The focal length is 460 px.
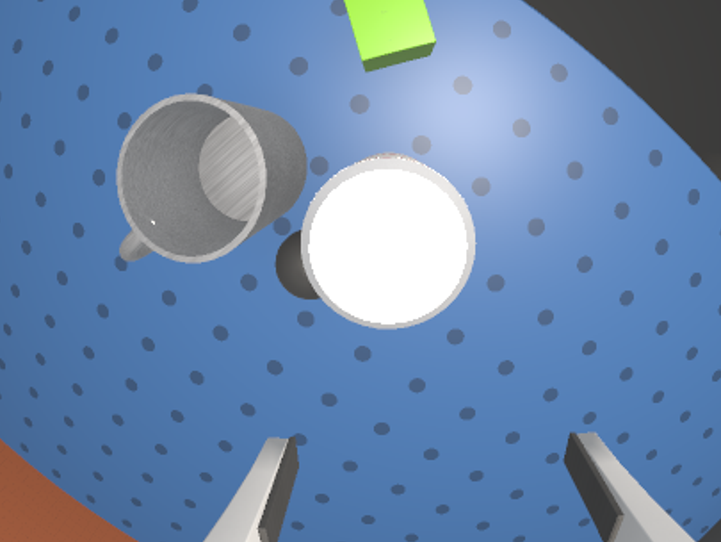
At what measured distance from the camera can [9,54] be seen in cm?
26.6

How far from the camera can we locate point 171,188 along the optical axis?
0.241 m

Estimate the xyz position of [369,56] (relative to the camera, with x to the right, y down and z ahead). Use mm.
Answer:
(3, -112, 220)

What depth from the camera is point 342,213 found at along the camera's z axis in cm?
16.2

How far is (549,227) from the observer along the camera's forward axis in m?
0.279

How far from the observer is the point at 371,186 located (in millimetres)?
159

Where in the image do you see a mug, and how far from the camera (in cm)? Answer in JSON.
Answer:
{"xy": [205, 177], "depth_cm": 28.0}

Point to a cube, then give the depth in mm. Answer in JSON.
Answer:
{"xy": [390, 22], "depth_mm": 214}

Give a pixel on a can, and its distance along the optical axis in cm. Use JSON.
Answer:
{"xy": [388, 241], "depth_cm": 16.4}

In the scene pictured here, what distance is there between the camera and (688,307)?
28.7 centimetres

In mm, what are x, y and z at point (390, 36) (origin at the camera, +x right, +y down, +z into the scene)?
(14, -123, 217)

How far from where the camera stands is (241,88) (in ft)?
0.877

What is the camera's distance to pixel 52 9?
0.255m
